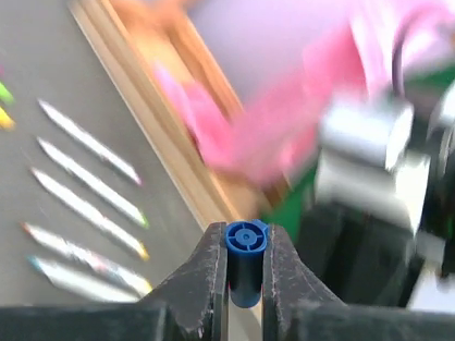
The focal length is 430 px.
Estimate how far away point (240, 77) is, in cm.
82.2
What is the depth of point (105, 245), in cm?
41.1
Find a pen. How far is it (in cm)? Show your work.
Position in the image: (77, 205)
Edges: (32, 172), (147, 254)
Size in the image = √((147 - 32)² + (254 - 172)²) = 141 px
True size ≈ 13.5 cm
Distance from the camera = focal length · true size / size in the image = 430 · 13.5 / 141 = 41.2 cm
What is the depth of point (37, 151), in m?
0.41
